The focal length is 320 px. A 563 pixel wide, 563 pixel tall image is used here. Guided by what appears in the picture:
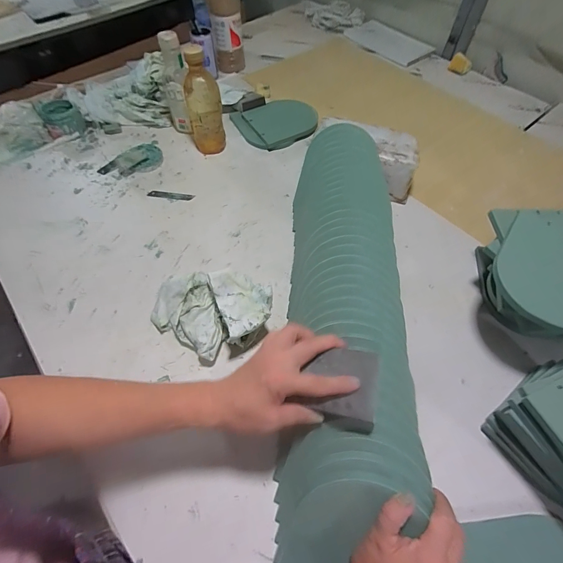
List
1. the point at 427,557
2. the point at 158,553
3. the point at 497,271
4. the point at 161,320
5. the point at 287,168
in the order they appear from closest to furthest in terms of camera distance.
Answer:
the point at 427,557, the point at 158,553, the point at 497,271, the point at 161,320, the point at 287,168

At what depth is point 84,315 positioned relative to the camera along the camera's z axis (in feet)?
1.789

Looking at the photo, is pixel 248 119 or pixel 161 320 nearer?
pixel 161 320

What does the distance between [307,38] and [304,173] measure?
83.8 centimetres

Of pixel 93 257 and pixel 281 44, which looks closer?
pixel 93 257

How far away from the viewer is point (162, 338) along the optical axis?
529mm

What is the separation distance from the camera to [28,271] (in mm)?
587

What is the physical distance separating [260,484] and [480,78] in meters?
1.280

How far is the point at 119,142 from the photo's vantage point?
2.624 ft

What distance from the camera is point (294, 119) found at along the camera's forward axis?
31.96 inches

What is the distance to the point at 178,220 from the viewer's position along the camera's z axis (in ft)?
2.205

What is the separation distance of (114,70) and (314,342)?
1.119m

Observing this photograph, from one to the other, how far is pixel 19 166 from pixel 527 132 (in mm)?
1277

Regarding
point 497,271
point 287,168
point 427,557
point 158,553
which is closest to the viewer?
point 427,557

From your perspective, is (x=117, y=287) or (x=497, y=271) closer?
(x=497, y=271)

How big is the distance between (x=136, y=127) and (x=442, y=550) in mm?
980

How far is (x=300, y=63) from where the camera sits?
3.380 feet

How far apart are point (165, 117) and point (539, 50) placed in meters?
1.098

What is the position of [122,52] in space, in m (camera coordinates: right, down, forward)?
(-0.480, -0.689, 0.964)

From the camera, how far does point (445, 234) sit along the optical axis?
2.172ft

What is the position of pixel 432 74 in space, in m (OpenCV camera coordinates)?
(0.475, -0.651, 1.006)

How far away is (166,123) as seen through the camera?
0.841 meters

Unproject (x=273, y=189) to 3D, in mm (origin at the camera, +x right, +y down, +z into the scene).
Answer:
(-17, -203, 712)
